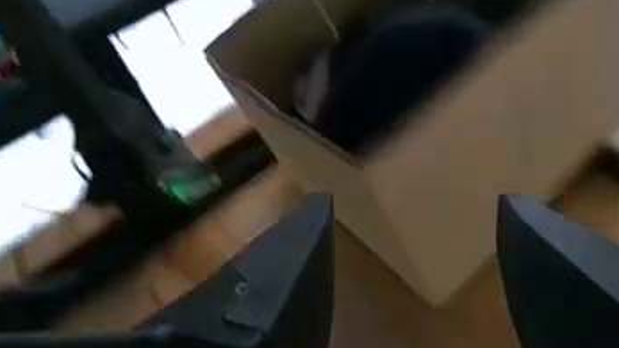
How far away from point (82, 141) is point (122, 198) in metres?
0.097

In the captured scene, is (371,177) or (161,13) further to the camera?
(161,13)

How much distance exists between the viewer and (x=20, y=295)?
0.693m

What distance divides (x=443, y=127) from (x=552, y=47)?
12.2cm

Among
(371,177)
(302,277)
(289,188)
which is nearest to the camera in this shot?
(302,277)

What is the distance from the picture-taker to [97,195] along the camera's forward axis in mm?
691

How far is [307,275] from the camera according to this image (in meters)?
0.075

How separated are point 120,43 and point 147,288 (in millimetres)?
495

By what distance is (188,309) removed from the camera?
6.6 centimetres

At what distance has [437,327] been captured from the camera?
0.517 meters

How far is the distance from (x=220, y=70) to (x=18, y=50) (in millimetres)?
187

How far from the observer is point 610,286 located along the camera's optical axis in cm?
6.8

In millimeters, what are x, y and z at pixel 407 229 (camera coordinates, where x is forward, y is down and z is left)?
(448, 42, -77)

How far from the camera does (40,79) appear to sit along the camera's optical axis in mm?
587

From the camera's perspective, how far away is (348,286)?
58.5 centimetres

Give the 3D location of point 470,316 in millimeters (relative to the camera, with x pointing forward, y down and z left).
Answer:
(511, 126, -142)

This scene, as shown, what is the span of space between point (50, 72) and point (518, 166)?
0.451m

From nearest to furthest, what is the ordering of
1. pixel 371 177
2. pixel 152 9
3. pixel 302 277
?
pixel 302 277 → pixel 371 177 → pixel 152 9

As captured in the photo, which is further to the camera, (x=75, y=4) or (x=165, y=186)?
(x=75, y=4)

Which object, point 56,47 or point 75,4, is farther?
point 75,4

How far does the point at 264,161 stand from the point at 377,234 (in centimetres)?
30.1

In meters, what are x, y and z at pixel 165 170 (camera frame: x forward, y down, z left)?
(0.778, -0.006, 0.184)

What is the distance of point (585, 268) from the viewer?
2.85 inches
